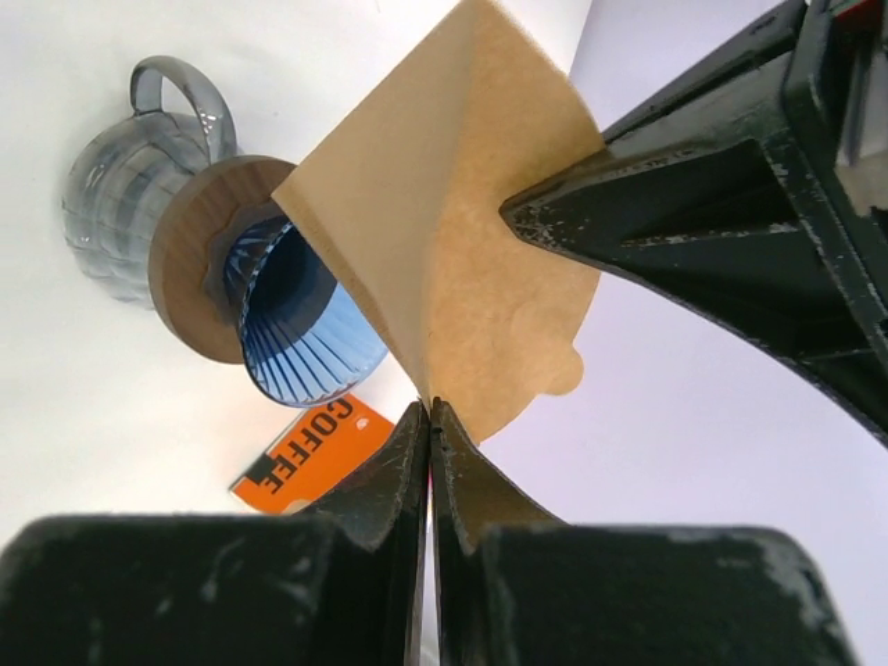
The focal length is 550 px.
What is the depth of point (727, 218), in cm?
12.0
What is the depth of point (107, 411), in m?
0.333
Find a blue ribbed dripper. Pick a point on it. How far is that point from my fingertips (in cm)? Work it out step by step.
Where the fingertips would meet: at (430, 411), depth ~ 14.9 cm
Blue ribbed dripper: at (310, 346), depth ~ 27.1 cm
Ahead = object depth - fingertip depth = 27.1 - 14.9 = 12.2 cm
Right of the fingertips ~ -6.3 cm
Down from the fingertips ~ -1.6 cm
Straight-line distance = sqrt(ahead**2 + right**2 + down**2) = sqrt(12.2**2 + (-6.3)**2 + (-1.6)**2) = 13.8 cm
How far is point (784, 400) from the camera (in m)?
0.540
